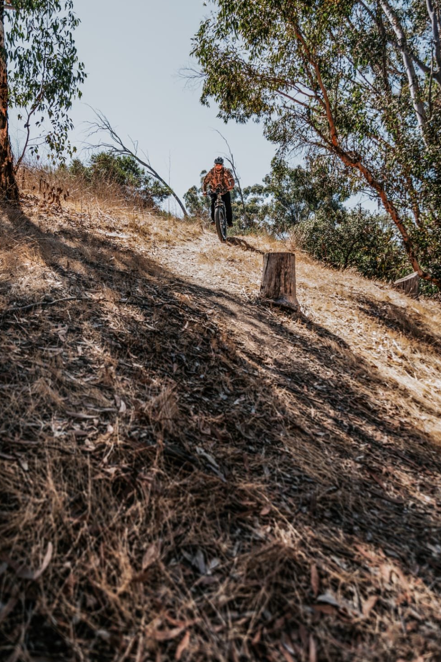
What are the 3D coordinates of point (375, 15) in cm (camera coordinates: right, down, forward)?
(420, -857, 1055)

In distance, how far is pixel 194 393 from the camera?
3198 millimetres

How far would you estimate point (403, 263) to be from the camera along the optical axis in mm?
10402

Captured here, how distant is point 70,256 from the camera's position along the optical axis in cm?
559

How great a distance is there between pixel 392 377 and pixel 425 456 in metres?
1.68

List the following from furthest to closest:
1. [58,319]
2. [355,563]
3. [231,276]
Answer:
1. [231,276]
2. [58,319]
3. [355,563]

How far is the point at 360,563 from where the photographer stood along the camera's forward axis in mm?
2042

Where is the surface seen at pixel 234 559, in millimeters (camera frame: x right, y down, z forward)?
(67, 1093, 1916)

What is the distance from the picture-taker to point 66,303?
397cm

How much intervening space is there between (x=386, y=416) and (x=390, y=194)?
7.63 m

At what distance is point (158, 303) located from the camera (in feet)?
15.4

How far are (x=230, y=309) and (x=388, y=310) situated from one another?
3.53 metres

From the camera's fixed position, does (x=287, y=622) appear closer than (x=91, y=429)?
Yes

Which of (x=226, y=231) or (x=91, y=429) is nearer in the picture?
(x=91, y=429)

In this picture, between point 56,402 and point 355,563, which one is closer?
point 355,563

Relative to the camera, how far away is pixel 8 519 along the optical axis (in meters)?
1.78

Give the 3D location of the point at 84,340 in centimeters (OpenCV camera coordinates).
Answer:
(-118, 8, 339)

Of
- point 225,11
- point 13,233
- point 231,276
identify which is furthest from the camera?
point 225,11

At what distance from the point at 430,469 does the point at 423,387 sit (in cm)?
208

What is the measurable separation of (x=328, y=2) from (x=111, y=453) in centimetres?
1125

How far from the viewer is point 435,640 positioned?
1709 mm

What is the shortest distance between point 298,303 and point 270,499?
469 cm

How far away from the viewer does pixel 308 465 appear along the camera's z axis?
274 centimetres
